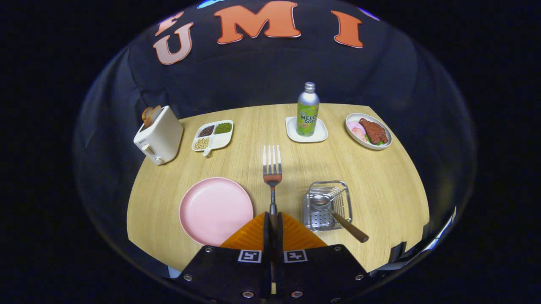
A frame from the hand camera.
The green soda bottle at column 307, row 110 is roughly 0.06 m across.
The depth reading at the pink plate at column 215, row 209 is 0.30 m.
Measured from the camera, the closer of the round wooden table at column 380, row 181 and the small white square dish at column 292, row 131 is the round wooden table.
